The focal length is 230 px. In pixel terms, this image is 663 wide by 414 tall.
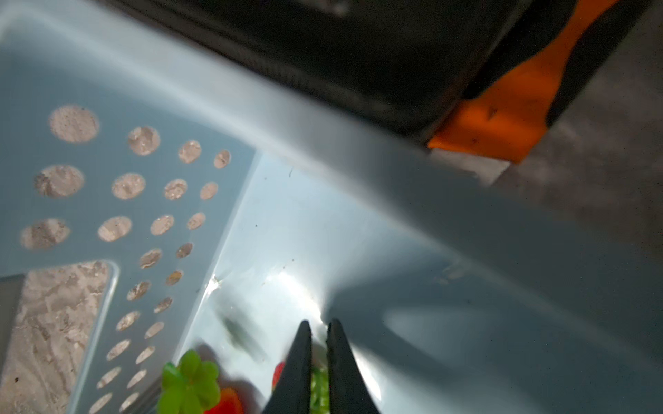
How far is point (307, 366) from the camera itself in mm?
69

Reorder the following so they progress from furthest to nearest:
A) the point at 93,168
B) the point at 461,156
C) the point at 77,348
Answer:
the point at 77,348
the point at 461,156
the point at 93,168

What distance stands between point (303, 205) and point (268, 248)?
0.028m

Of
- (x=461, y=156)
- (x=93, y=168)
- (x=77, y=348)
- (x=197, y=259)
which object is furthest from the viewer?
(x=77, y=348)

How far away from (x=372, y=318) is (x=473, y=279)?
0.043 m

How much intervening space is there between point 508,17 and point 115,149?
0.131m

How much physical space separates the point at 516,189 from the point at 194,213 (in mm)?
130

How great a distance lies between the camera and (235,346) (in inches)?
4.82

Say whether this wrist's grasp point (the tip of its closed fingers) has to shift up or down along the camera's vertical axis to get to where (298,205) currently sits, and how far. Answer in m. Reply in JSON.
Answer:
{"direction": "up", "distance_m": 0.050}

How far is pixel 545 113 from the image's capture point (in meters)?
0.075

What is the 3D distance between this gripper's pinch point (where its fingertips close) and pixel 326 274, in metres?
0.023

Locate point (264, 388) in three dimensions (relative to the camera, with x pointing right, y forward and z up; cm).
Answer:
(-3.0, 11.8, -8.8)

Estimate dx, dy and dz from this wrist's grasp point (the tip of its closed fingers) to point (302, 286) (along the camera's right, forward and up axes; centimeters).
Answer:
(-1.0, 1.6, 1.4)

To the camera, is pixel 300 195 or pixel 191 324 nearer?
pixel 300 195

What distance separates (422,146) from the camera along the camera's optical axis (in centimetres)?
9.0

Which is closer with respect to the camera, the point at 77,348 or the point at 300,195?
the point at 300,195

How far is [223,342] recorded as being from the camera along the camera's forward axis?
0.410 feet

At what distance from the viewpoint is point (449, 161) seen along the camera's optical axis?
94 mm

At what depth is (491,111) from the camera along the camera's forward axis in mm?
78

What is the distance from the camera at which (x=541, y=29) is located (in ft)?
0.241

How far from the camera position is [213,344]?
12.7 cm

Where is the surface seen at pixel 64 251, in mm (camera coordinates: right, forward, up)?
(-75, 67, -13)

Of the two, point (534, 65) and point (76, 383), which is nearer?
point (534, 65)

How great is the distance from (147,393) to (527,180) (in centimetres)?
21.2

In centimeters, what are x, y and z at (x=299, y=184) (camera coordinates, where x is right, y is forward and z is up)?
(-1.1, 11.1, 0.9)

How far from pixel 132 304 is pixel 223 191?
0.056 m

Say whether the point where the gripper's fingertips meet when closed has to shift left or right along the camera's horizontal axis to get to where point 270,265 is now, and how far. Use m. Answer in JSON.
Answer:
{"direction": "left", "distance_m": 0.027}
